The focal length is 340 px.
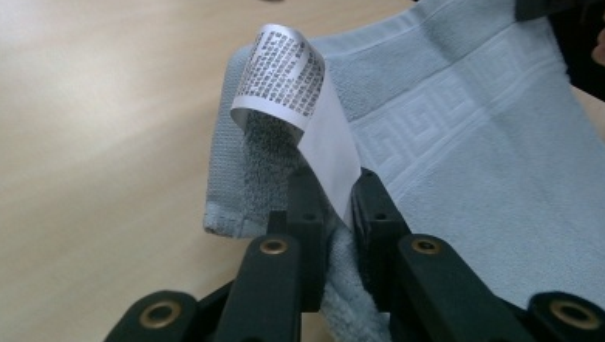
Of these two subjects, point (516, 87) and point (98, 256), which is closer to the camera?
point (98, 256)

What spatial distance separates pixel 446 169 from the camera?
213 millimetres

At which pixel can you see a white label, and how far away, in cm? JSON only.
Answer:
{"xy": [300, 102], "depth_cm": 10.4}

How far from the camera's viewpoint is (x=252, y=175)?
0.132 metres

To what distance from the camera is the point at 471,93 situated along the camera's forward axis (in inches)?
9.72

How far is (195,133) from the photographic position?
0.229 meters

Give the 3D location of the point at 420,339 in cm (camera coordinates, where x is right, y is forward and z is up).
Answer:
(2.3, 6.4, -3.2)

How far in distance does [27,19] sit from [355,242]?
32.6 cm

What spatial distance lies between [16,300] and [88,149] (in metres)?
0.090

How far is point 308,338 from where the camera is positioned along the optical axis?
160mm

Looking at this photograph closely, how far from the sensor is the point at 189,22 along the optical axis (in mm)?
328

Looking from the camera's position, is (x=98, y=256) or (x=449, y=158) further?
(x=449, y=158)

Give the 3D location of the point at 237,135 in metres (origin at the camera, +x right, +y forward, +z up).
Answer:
(-0.027, 0.140, 0.015)

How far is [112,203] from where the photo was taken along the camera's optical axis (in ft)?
0.585

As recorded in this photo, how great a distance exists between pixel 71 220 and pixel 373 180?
0.497 feet

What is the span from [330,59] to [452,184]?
0.107 m

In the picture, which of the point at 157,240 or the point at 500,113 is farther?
the point at 500,113

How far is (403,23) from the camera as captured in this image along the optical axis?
23.6 cm
